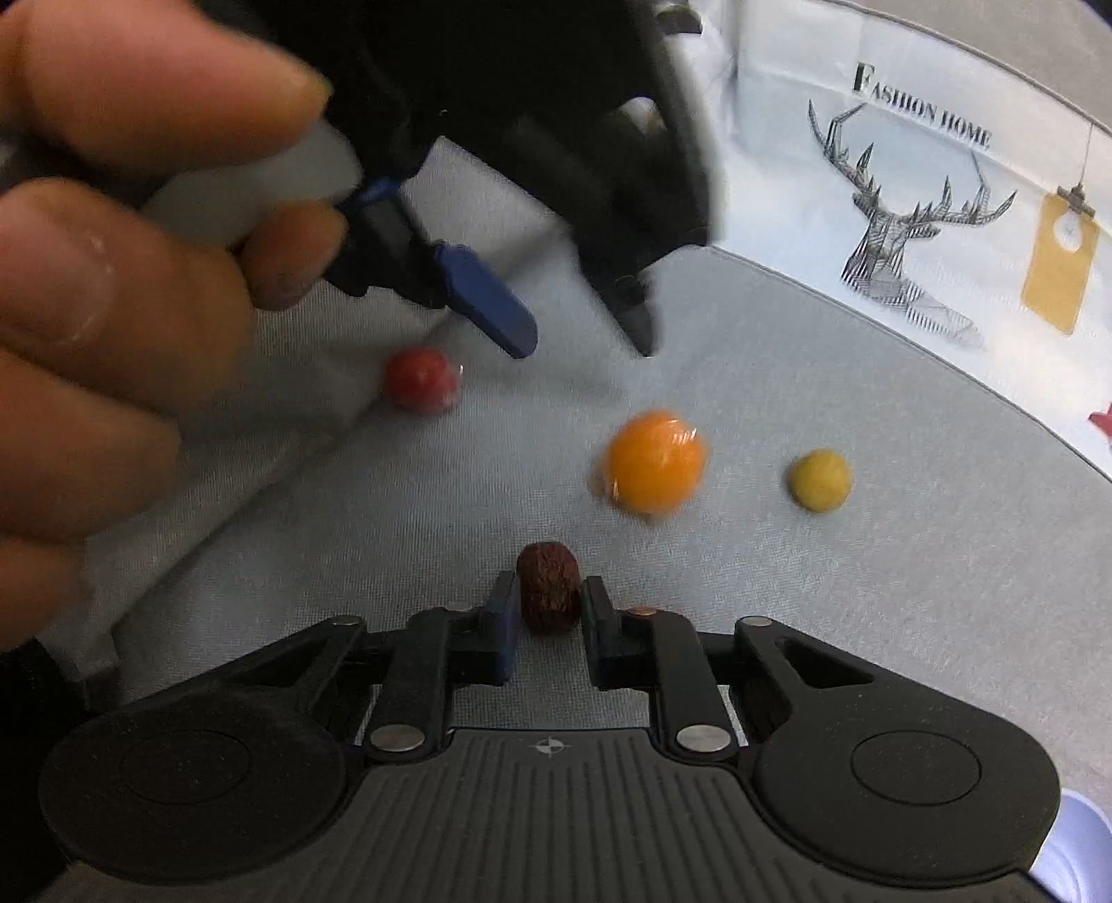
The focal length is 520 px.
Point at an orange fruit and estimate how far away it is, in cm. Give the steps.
Location: (654, 465)
Endpoints: (631, 511), (678, 417)
Span in the image = sqrt((678 - 631)^2 + (511 - 417)^2) = 105 px
Actual span ≈ 3.9 cm
Distance = focal length * actual span / span in the image = 520 * 3.9 / 105 = 19.3 cm
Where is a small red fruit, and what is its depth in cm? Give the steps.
Location: (422, 380)
Endpoints: (419, 413), (426, 347)
Span in the image = sqrt((426 - 419)^2 + (413 - 347)^2) = 66 px
Actual span ≈ 3.1 cm
Distance = focal length * actual span / span in the image = 520 * 3.1 / 66 = 24.4 cm
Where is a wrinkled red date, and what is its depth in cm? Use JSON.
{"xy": [550, 578], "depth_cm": 14.5}
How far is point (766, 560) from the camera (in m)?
0.19
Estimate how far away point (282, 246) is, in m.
0.07
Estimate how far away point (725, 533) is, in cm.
19.8
